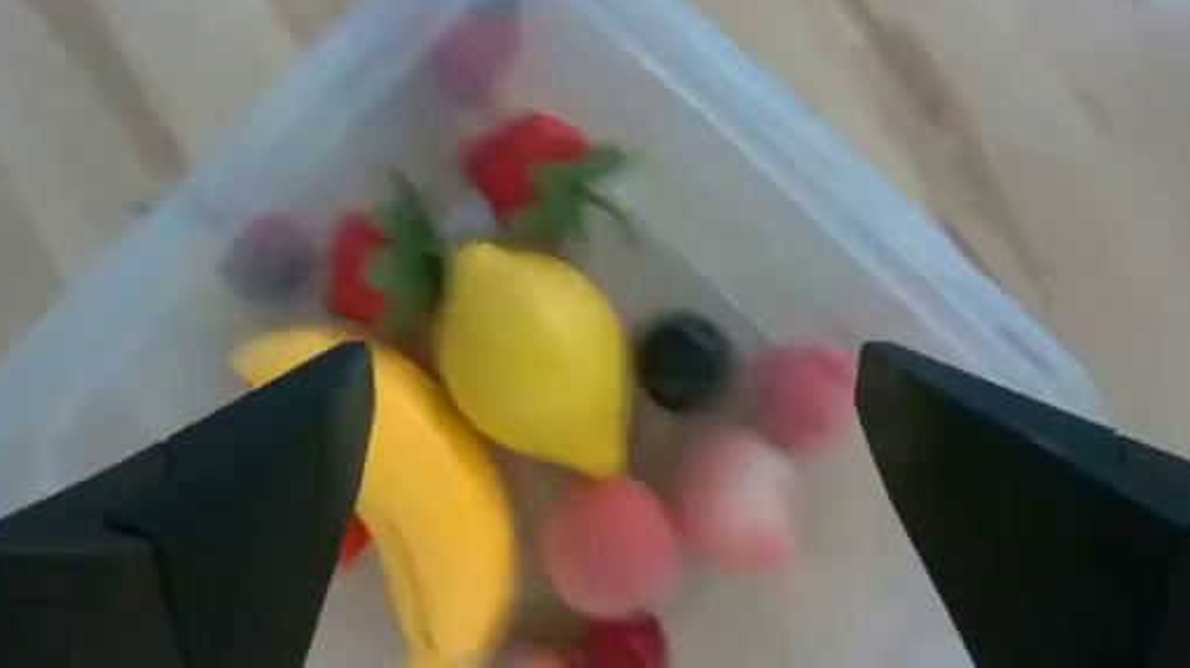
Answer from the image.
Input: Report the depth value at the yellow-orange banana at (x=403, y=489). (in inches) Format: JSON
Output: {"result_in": 6.6}
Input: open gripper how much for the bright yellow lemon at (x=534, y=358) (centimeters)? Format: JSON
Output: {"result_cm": 4.7}
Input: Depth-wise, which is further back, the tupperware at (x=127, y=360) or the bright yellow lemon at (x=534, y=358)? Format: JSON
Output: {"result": "tupperware"}
